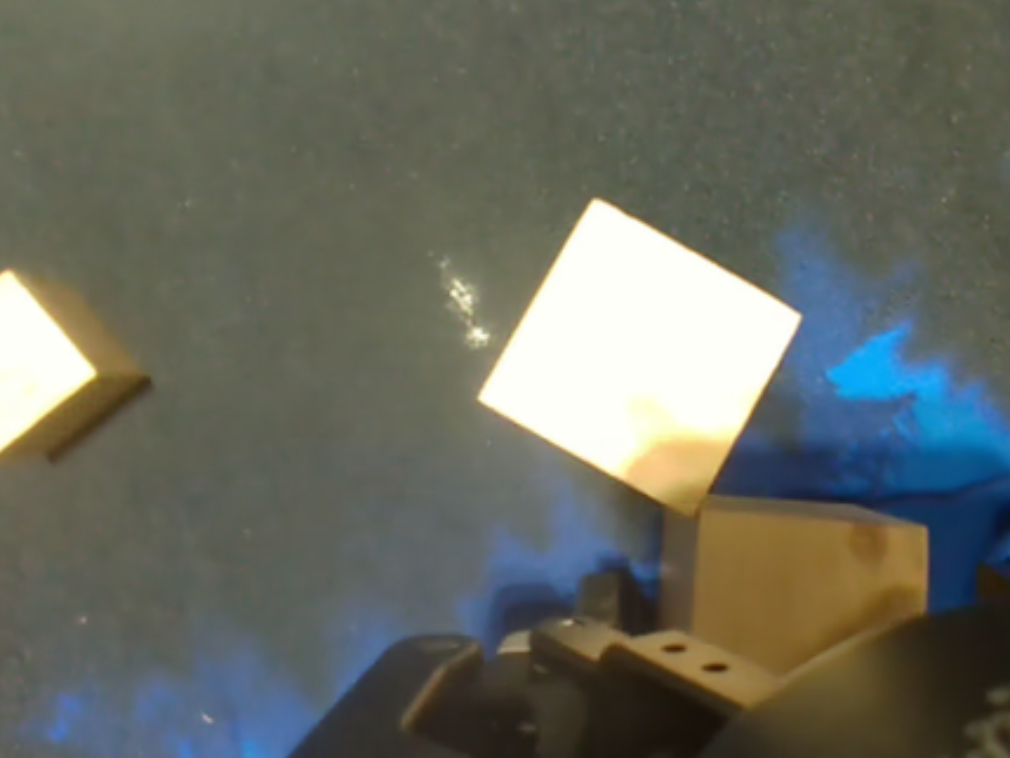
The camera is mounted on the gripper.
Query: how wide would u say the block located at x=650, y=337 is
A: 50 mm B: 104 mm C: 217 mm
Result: A: 50 mm
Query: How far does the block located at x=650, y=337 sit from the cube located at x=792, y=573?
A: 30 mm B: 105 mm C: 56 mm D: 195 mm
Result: C: 56 mm
